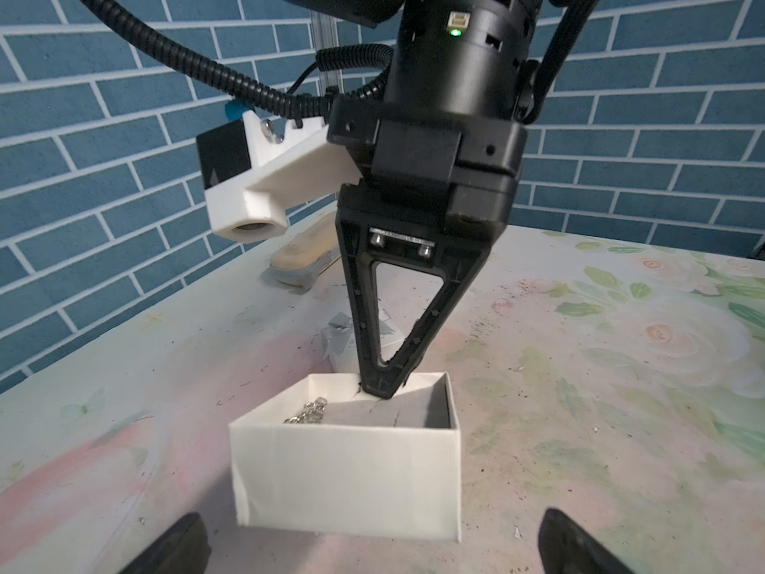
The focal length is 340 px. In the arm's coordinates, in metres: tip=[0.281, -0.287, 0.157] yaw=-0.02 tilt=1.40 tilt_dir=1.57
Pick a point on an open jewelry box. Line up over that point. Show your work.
Open jewelry box: at (348, 469)
Going straight down, the gripper lands at: (371, 515)
Gap right in the image: about -0.005 m
Gap up in the image: about 0.005 m
Image right, in the arm's axes = (cos(yaw), sin(yaw)) = (cos(-0.02), sin(-0.02)) = (1.000, -0.020)
Image up, in the arm's axes = (-sin(yaw), cos(yaw)) = (0.020, 1.000)
Move = gap right * image right + gap up * image up = -0.005 * (1.000, -0.020) + 0.005 * (0.020, 1.000) = (-0.005, 0.005) m
Target = tip + move = (0.281, -0.287) + (-0.005, 0.005) = (0.276, -0.282) m
Length of the move = sqrt((-0.005)^2 + 0.005^2) = 0.007 m
Lined up before the move (within 0.02 m)? 0.007 < 0.02, so yes
